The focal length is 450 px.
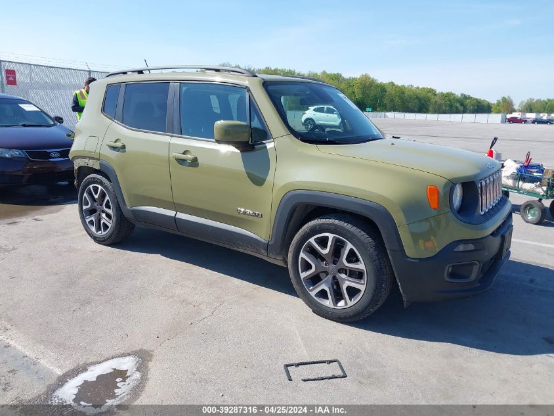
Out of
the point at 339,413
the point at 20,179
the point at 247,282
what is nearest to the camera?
the point at 339,413

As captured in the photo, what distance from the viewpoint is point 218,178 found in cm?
397

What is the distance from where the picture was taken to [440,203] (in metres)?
3.09

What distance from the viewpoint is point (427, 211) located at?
309 centimetres

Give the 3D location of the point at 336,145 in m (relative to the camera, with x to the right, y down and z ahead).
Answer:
(0.48, -0.51, 3.70)

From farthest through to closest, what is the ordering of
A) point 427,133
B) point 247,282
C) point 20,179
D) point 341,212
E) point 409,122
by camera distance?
point 409,122 > point 427,133 > point 20,179 > point 247,282 > point 341,212

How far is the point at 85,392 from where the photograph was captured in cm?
265

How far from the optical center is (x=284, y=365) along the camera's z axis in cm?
296

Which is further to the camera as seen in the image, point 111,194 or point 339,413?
point 111,194

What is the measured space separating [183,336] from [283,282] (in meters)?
1.29

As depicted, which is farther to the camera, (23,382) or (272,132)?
(272,132)

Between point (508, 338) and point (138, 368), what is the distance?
2638mm

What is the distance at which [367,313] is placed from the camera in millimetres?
3400

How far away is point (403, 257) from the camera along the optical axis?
3.16 meters

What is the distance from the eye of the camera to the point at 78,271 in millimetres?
4439

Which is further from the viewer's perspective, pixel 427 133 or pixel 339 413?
pixel 427 133

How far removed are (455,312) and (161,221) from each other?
9.33ft

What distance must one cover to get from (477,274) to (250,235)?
5.91ft

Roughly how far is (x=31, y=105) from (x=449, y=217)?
8.37 meters

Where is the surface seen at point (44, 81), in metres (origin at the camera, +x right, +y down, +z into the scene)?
(-7.87, -4.27, 15.37)

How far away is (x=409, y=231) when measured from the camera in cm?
311

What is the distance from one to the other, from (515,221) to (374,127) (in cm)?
350

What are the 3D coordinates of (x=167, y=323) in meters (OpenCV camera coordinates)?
(-0.84, 0.88, 3.48)
